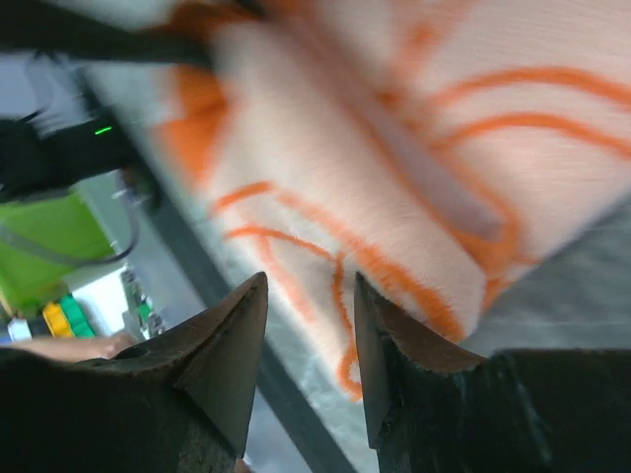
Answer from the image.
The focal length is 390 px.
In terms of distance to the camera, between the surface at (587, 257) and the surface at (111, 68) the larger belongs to the surface at (111, 68).
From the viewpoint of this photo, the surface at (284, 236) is 0.165 meters away.
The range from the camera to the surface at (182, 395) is 0.063 meters.
